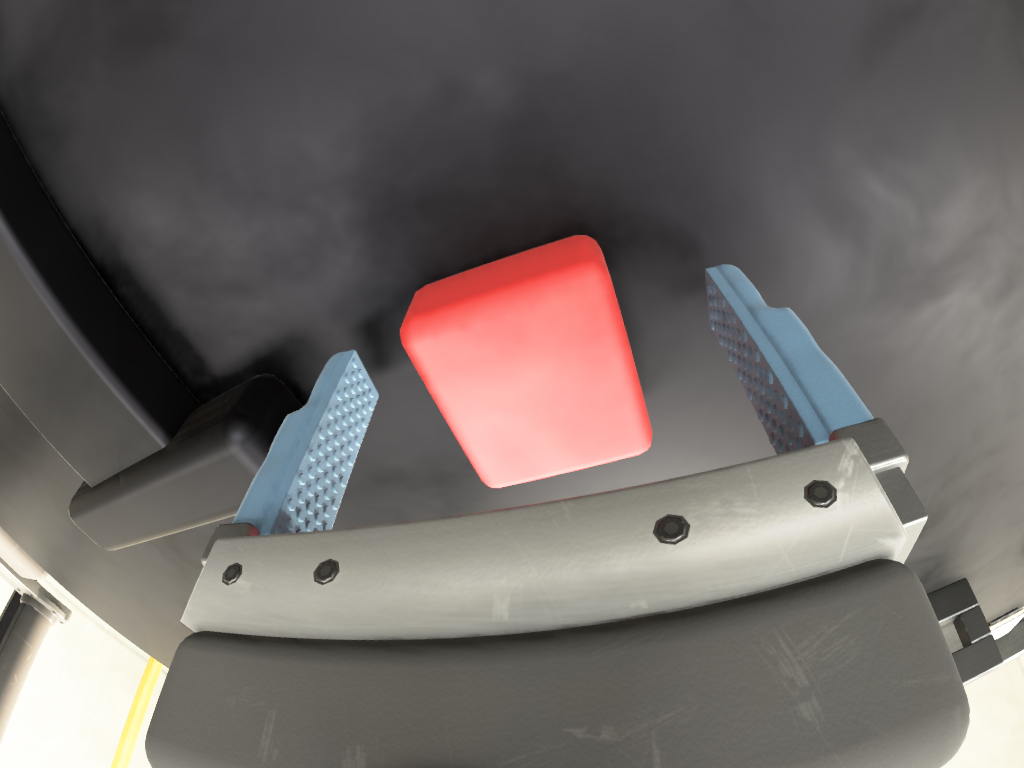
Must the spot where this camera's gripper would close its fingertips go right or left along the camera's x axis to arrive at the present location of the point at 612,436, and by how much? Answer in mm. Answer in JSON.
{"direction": "right", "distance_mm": 25}

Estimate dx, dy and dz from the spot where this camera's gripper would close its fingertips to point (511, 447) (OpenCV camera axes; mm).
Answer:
(-5, 35, 2)

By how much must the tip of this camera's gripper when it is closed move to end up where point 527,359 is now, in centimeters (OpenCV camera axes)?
(-0.1, 0.9, -1.8)

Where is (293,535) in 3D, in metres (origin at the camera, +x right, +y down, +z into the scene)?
(-0.037, 0.026, 0.078)

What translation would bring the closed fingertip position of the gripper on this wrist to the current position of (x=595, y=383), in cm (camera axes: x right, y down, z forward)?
(1.8, 1.5, -1.4)

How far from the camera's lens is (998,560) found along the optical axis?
0.279 metres

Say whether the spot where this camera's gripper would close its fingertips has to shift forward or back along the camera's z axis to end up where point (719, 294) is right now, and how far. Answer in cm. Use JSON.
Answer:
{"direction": "back", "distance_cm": 2.6}

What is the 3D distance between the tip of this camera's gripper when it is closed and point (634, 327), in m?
0.037

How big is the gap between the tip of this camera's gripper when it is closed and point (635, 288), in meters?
0.037

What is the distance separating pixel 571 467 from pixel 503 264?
0.222 feet

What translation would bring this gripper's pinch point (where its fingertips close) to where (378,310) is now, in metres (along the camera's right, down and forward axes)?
(-0.049, -0.009, 0.008)

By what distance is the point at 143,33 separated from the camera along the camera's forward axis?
101 millimetres

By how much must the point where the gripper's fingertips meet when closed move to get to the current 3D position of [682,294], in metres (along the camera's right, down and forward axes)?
(0.050, -0.014, 0.001)

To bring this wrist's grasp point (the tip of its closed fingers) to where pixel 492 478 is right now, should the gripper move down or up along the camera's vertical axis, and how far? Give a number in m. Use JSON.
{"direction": "down", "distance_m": 0.046}

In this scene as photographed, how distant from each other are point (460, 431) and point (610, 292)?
62mm

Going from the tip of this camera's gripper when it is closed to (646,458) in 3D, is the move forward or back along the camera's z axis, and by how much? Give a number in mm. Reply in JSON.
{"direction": "forward", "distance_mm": 45}

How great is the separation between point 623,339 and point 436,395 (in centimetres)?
5.5

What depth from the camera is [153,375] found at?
16.6cm

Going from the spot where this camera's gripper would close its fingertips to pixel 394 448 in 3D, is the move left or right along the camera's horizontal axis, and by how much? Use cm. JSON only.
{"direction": "left", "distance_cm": 5.3}

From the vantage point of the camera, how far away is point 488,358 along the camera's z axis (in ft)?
0.446
